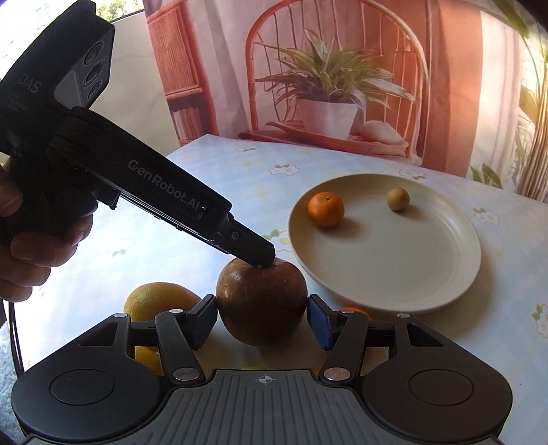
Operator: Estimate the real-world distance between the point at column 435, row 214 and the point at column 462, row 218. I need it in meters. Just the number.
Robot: 0.037
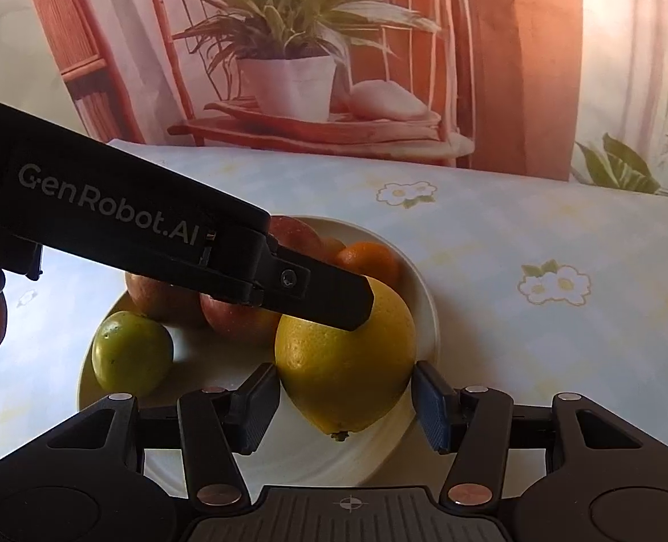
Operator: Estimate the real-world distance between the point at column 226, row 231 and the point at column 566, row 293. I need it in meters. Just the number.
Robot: 0.211
